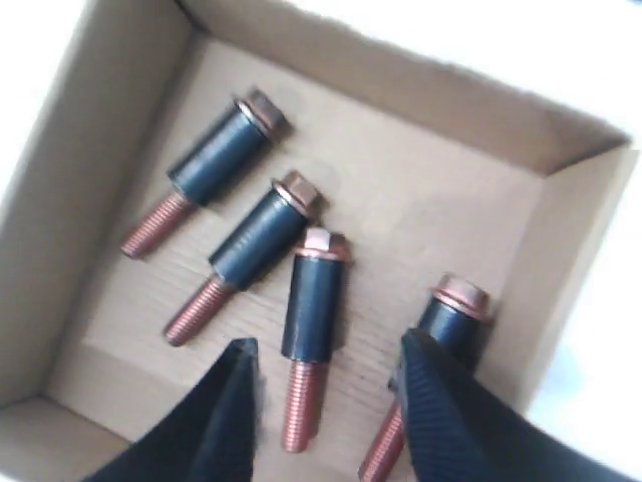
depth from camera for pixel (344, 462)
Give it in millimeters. 163 millimeters
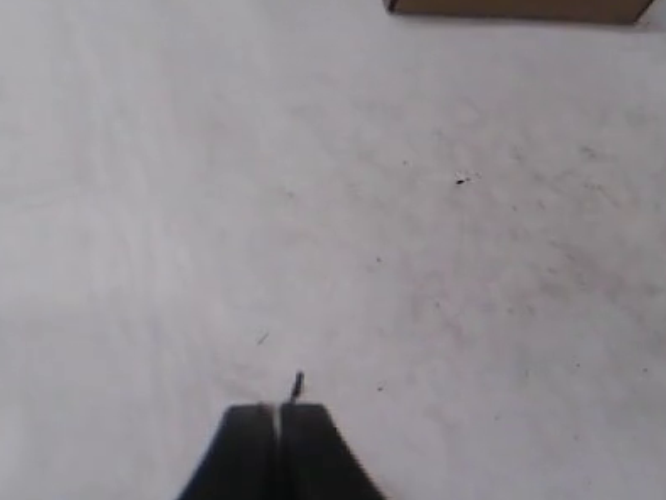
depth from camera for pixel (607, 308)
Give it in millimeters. 348 millimeters
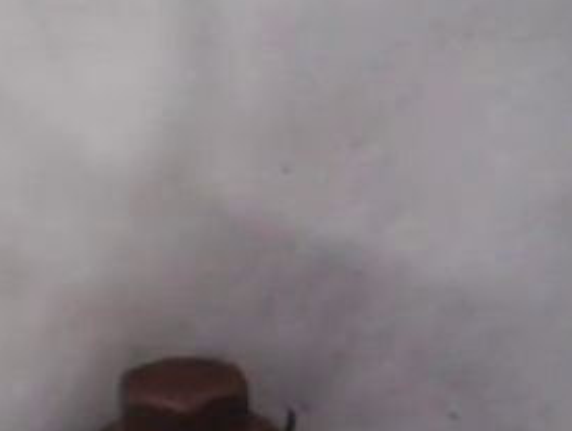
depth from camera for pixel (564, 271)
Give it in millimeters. 135 millimeters
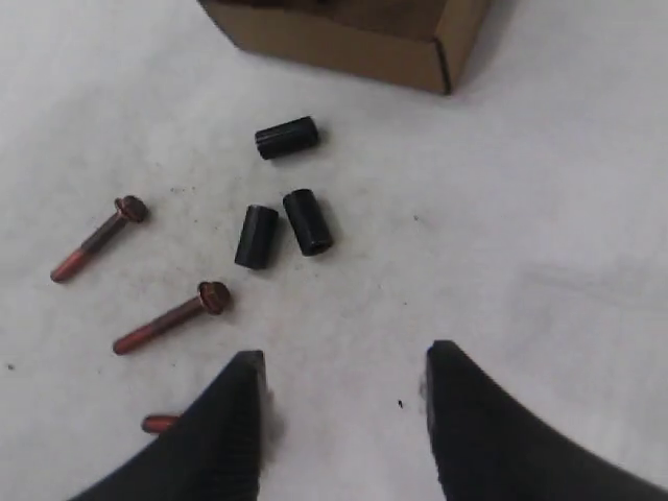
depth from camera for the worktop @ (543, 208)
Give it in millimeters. 245 millimeters
